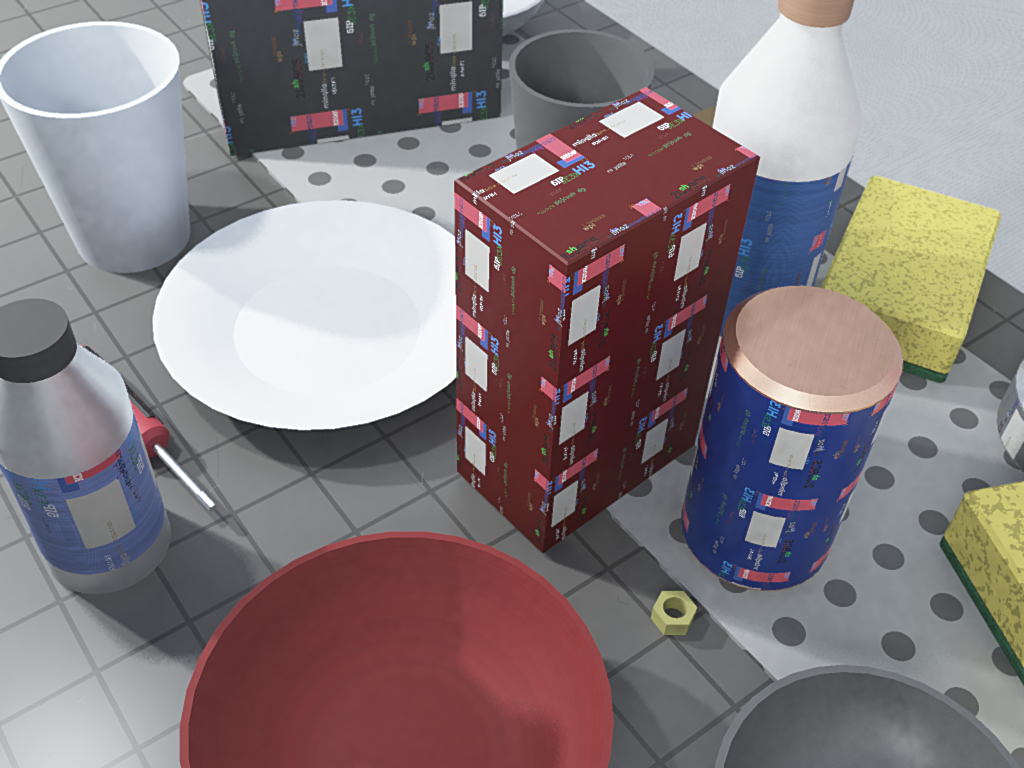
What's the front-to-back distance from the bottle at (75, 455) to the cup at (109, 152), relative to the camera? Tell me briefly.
Estimated 13.3 cm.
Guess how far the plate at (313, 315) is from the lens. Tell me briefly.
The depth is 58.6 cm.
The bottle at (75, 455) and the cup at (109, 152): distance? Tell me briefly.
Approximately 19.6 cm.
